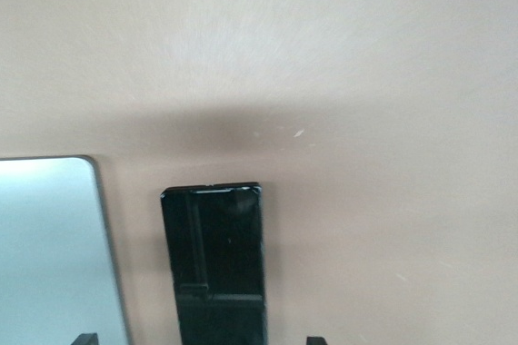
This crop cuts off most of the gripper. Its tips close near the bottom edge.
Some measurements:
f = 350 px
Prompt: Move the end effector until it points at the black phone — how far in each direction, sideways and vertical? Roughly is fine.
Response: Right 1 millimetre / up 5 millimetres.

Prompt: Distance the end effector must still advance to draw even with the black phone? Roughly is fine.
Response: 101 millimetres.

